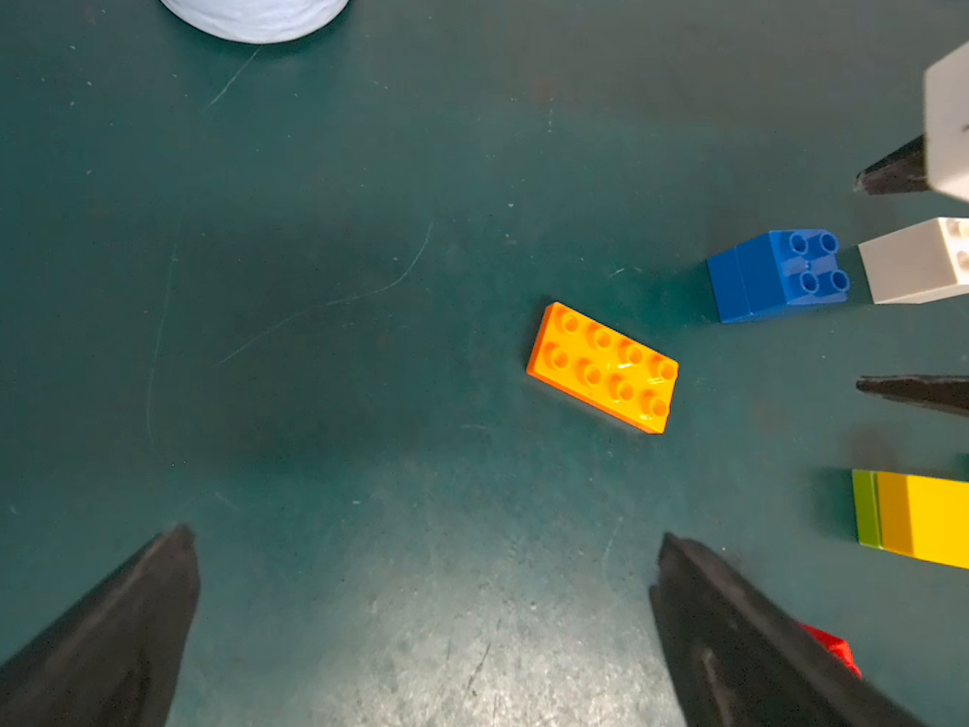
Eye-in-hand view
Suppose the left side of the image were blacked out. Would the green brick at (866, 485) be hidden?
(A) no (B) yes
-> (A) no
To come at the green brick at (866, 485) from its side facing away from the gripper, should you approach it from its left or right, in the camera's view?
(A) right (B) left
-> (A) right
